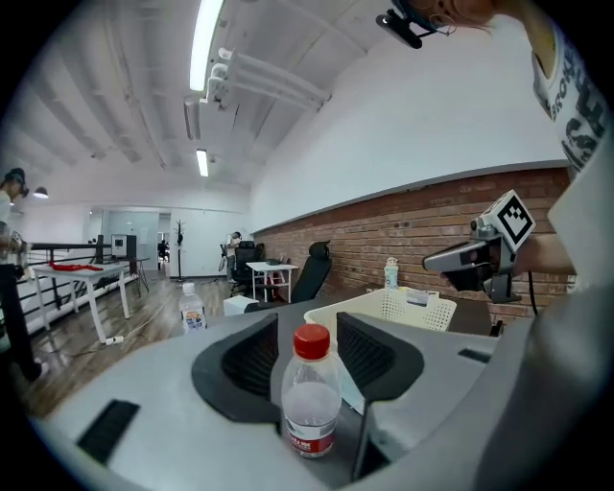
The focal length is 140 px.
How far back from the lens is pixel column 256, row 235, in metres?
around 4.29 m
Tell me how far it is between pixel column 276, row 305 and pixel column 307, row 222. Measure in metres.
around 1.23 m
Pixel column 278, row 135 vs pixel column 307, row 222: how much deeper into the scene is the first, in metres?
around 0.54 m
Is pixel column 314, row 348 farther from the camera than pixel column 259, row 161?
no
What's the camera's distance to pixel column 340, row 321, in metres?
around 0.09 m
